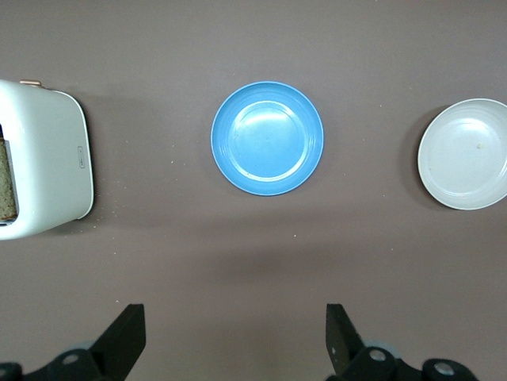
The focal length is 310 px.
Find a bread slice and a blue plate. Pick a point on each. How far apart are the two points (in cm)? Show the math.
Bread slice: pixel (8, 204), depth ≈ 41.9 cm
Blue plate: pixel (266, 130), depth ≈ 55.6 cm
Difference in the image plane ≈ 38.3 cm
Depth difference = 55.6 - 41.9 = 13.7 cm
Straight-line distance = √(difference in the image plane² + depth difference²) = √(38.3² + 13.7²) = 40.7 cm
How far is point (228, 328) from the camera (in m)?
0.63
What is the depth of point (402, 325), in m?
0.62
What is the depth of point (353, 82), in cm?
55.1
